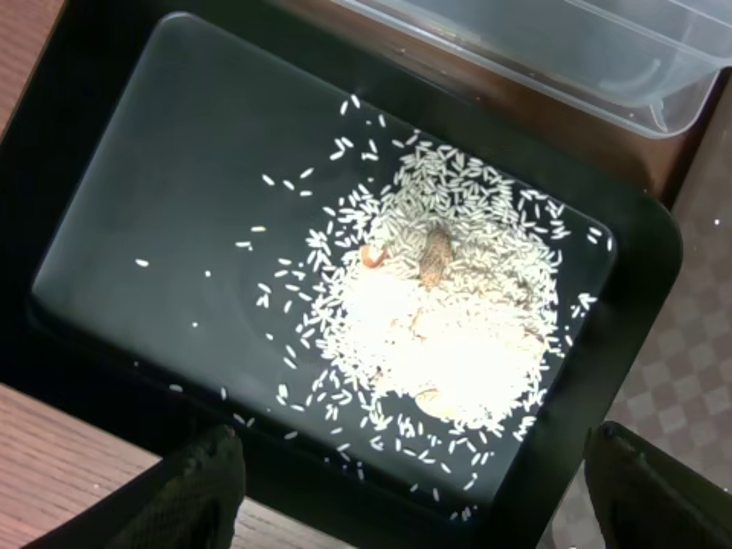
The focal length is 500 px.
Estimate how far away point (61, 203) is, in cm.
23.0
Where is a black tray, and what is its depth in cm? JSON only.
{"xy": [66, 368], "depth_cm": 22.9}
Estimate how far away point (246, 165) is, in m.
0.235
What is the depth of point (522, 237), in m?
0.240
